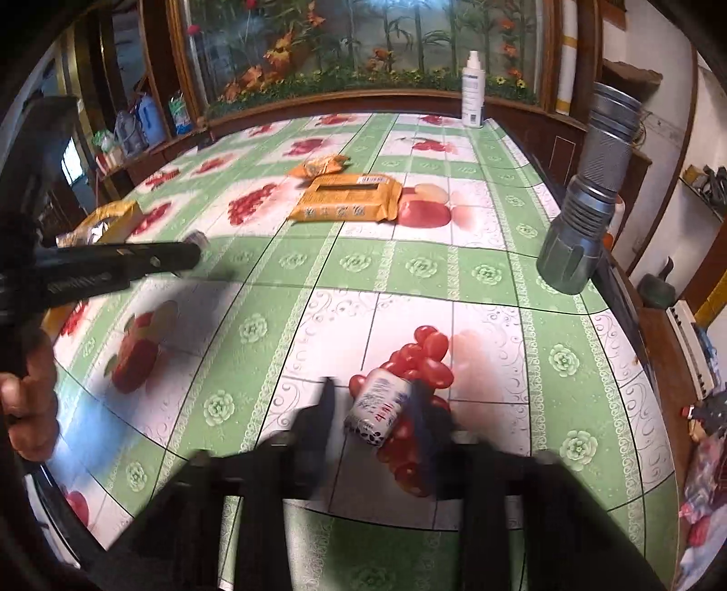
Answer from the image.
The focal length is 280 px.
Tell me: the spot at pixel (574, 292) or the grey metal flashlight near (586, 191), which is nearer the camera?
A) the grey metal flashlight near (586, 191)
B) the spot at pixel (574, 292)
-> A
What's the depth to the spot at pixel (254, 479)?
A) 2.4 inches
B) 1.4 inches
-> A
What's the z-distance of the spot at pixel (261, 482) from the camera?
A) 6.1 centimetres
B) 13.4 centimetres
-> A
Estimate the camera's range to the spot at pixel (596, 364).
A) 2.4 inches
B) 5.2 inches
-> B
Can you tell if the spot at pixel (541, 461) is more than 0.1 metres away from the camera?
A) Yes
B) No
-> B
